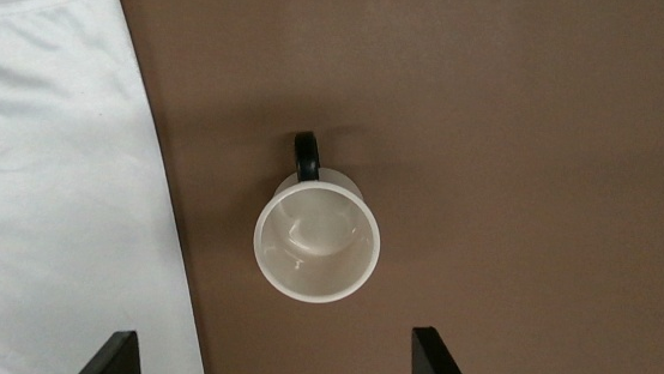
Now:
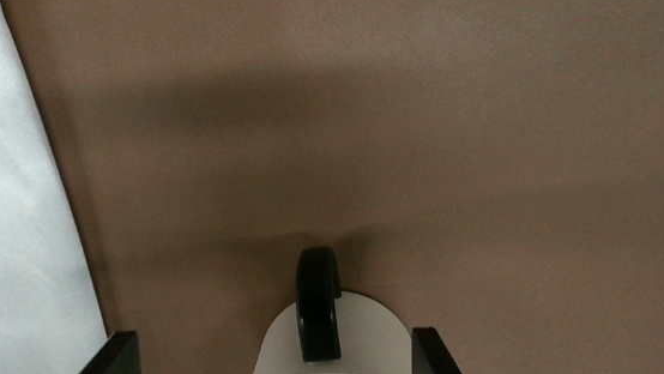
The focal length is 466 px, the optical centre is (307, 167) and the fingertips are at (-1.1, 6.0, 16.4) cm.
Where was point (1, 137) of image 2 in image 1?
[113, 70]
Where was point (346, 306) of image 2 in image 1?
[324, 171]
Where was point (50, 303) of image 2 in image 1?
[136, 179]
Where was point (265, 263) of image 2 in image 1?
[273, 151]
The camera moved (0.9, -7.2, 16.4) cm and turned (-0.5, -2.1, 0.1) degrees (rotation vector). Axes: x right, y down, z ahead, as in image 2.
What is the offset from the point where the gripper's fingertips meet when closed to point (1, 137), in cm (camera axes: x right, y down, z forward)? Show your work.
Same point in image 1: (113, 70)
Lens distortion: small
Corrected for the turn = (113, 70) rotated by (0.5, 2.1, -0.1) degrees = (132, 67)
Shift in x = 132 - 1 = 131 px
Pixels from centre = 132 - 307 = -175 px
Depth = (focal length * move right - pixels from centre * move ahead) / shift = (466 * 0.9 - (-175) * 16.4) / 131 = (419.4 - (-2870)) / 131 = 3289.4 / 131 = 25.1 cm
Right of the camera ≈ -16.7 cm
Down from the camera ≈ -1.6 cm
From the fingertips = (right, down, depth) - fingertips = (-16.7, -1.6, 25.1) - (-1.1, 6.0, 16.4) = (-15.6, -7.6, 8.7) cm
Between the fingers? no
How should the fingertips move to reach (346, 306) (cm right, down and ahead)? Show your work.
Same point in image 1: (324, 171)
Lens distortion: small
Corrected for the turn = (324, 171) rotated by (0.5, 2.1, -0.1) degrees = (341, 167)
Shift in y = 167 - 306 = -139 px
Pixels from centre = 167 - 167 = 0 px
Depth = (focal length * move down - pixels from centre * move ahead) / shift = (466 * (-7.2) - 0 * 16.4) / (-139) = (-3355.2 - 0) / (-139) = -3355.2 / (-139) = 24.1 cm
Right of the camera = (x - centre x) * depth / focal length = (346 - 307) * 24.1 / 466 = 2.0 cm
Down from the camera = (y - centre y) * depth / focal length = (306 - 167) * 24.1 / 466 = 7.2 cm
From the fingertips = (right, down, depth) - fingertips = (2.0, 7.2, 24.1) - (-1.1, 6.0, 16.4) = (3.1, 1.2, 7.7) cm
Between the fingers? no
